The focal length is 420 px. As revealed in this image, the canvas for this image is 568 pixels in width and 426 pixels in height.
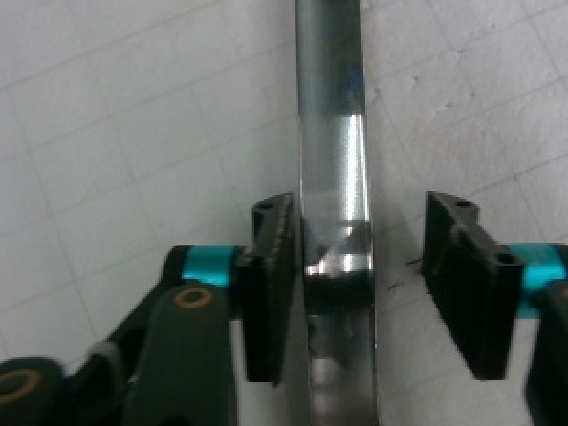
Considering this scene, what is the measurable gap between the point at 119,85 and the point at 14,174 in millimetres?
38

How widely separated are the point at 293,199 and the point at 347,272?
2.5cm

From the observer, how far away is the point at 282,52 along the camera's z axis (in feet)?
0.382

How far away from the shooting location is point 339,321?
0.087m

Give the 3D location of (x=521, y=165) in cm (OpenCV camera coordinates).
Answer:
(6.4, -1.3, 10.6)

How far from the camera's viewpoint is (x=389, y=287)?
0.107 m

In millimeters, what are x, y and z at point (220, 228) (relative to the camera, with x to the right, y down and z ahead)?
(-17, 4, 114)

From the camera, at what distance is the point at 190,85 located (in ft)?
0.389

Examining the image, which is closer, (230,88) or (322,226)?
(322,226)

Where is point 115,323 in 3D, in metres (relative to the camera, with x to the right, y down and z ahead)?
(-0.044, 0.030, 0.115)

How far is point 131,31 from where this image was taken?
4.81 inches

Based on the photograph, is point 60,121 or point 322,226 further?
point 60,121

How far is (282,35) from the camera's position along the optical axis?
117 mm

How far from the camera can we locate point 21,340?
0.117 m

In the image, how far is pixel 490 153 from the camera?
0.107 m

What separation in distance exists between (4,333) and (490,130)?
14.2cm

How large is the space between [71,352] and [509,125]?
132 mm

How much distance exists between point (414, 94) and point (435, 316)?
60mm

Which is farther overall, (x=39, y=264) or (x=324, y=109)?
(x=39, y=264)

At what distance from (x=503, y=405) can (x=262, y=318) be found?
75 millimetres

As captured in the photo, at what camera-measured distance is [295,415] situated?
10.7 cm
